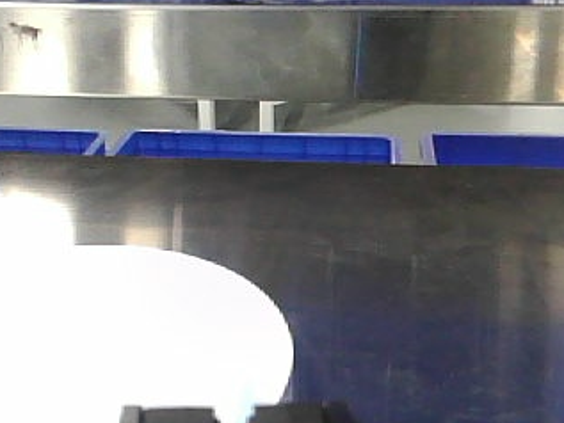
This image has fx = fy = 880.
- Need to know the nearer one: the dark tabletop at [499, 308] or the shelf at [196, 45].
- the dark tabletop
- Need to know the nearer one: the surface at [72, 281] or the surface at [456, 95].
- the surface at [72, 281]
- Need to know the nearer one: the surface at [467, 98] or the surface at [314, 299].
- the surface at [314, 299]
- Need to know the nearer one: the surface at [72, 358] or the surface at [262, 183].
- the surface at [72, 358]
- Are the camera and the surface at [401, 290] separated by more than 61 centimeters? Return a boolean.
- false
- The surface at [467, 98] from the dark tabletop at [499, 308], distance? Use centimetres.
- about 16.2 centimeters
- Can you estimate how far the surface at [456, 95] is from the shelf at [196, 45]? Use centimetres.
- about 16.2 centimeters
